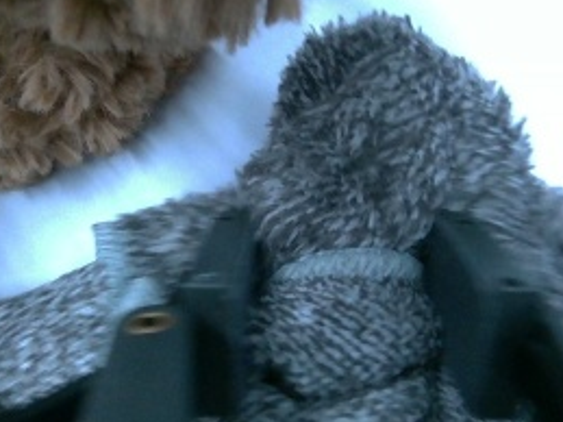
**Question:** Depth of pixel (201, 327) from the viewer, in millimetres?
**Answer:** 69 mm

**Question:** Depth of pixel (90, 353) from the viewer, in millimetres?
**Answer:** 90 mm

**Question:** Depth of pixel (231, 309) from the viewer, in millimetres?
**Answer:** 68 mm

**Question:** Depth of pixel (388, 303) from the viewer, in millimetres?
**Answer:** 78 mm

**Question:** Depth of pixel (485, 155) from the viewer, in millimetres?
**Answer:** 88 mm

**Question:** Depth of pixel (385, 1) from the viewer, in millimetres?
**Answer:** 150 mm

